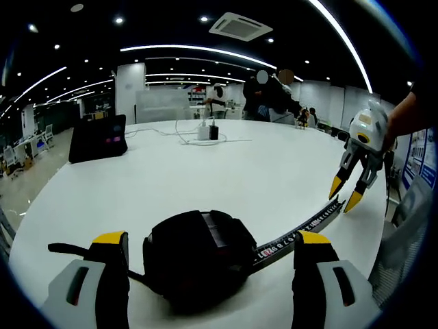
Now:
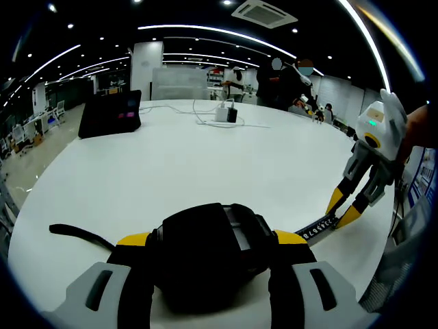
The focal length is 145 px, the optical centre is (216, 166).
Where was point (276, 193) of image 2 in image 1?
[261, 201]
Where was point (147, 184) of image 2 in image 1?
[137, 204]
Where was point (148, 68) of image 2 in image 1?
[131, 91]
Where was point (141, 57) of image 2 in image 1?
[124, 79]
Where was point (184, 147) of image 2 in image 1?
[169, 167]
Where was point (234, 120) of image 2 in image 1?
[216, 138]
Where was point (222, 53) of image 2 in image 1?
[203, 70]
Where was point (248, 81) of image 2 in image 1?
[230, 97]
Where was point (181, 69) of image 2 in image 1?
[164, 90]
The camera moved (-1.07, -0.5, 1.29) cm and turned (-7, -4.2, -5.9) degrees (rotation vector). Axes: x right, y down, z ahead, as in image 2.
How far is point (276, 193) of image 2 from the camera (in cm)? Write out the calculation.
Match in image 1: (261, 201)
Lens distortion: too large to triangulate
Depth ≈ 22.3 cm
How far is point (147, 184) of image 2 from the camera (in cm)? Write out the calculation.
Match in image 1: (137, 204)
Lens distortion: too large to triangulate
Depth ≈ 20.5 cm
